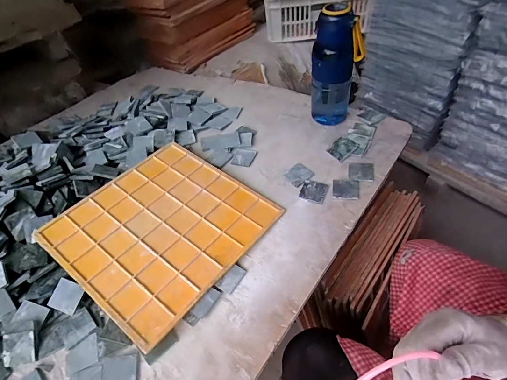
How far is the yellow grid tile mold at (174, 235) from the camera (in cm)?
53.6
